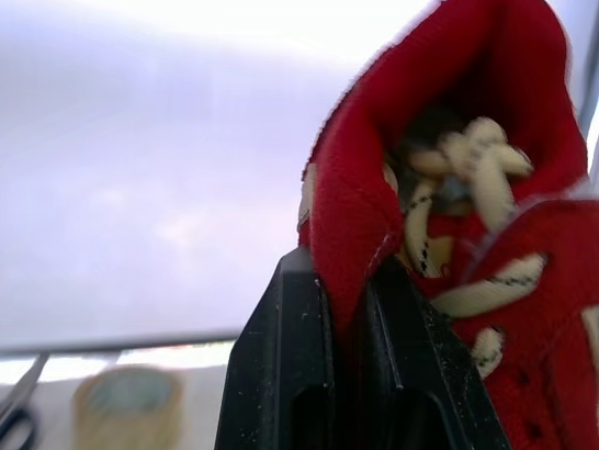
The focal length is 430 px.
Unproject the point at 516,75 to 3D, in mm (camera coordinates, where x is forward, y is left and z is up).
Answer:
(89, -45, 31)

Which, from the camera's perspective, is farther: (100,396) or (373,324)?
(100,396)

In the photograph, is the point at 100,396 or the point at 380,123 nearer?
the point at 380,123

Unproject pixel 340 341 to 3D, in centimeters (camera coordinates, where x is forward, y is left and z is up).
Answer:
(7.3, -0.7, -2.0)

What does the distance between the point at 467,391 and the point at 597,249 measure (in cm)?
4.4

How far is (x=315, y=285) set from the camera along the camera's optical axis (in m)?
0.07

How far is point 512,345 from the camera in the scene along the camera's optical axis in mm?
81

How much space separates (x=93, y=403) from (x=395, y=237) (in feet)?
1.59

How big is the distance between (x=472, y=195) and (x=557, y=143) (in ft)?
0.07

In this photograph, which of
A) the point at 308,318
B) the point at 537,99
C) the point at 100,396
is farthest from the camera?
the point at 100,396

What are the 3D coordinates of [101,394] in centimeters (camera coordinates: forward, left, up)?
(46.8, 21.7, -18.6)

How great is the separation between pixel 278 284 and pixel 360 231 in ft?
0.06

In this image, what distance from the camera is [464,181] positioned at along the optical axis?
8.8 cm

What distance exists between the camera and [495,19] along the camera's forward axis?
8.3 cm

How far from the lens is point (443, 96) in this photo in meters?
0.10

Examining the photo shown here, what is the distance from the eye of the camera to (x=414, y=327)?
6.6 cm

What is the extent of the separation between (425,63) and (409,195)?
1.09 inches

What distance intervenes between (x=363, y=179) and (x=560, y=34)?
5.2 cm

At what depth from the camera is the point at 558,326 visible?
79 mm

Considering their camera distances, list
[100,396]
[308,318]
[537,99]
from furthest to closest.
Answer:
1. [100,396]
2. [537,99]
3. [308,318]

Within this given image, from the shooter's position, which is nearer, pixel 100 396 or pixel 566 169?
pixel 566 169

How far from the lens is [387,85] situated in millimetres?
83

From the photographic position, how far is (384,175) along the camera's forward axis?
0.08 metres
